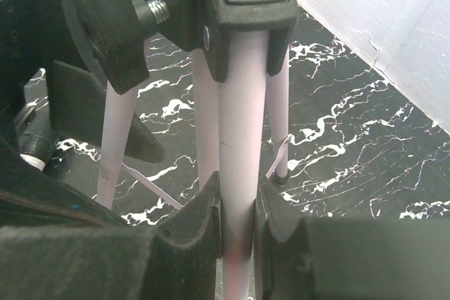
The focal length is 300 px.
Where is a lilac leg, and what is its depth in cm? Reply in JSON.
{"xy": [242, 90], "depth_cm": 8.3}
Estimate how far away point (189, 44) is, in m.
0.086
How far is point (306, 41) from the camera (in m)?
0.550
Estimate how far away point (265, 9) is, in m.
0.066
